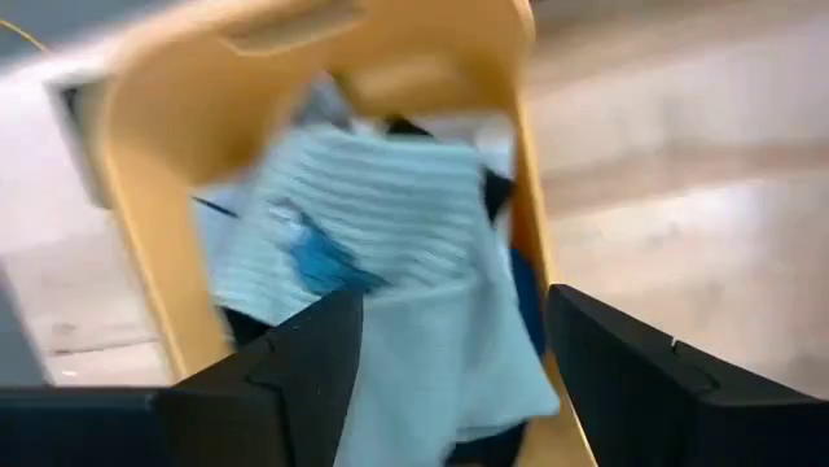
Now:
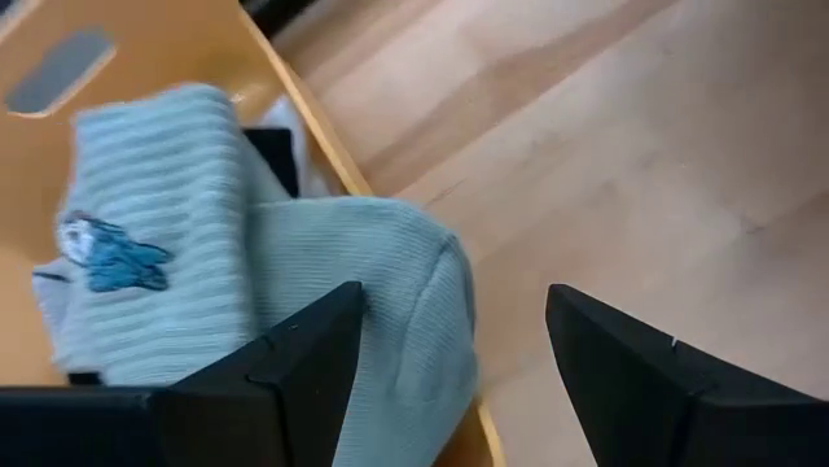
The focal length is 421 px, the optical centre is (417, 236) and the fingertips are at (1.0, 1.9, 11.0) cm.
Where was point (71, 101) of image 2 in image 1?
[294, 49]
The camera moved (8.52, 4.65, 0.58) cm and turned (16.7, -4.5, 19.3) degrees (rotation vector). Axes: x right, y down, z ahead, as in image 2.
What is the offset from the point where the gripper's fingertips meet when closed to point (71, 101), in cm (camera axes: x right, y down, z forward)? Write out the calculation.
Same point in image 1: (294, 49)
Lens distortion: small
Without the rotation = (294, 49) rotated by (-16.7, 4.5, -19.3) degrees = (305, 223)
Disparity in x = 305 − 71 = 234 px
Pixels from centre = 305 − 417 = -112 px
Depth = (focal length × move right − pixels from centre × move ahead) ÷ disparity = (421 × 8.52 − (-112) × 0.58) ÷ 234 = (3586.92 − (-64.96)) ÷ 234 = 3651.88 ÷ 234 = 15.6 cm
Right of the camera ≈ -13.0 cm
Down from the camera ≈ -5.1 cm
Offset = (right, down, depth) − fingertips = (-13.0, -5.1, 15.6) − (1.0, 1.9, 11.0) = (-14.0, -7.0, 4.6) cm
Would closing now pinch that exact spot? no
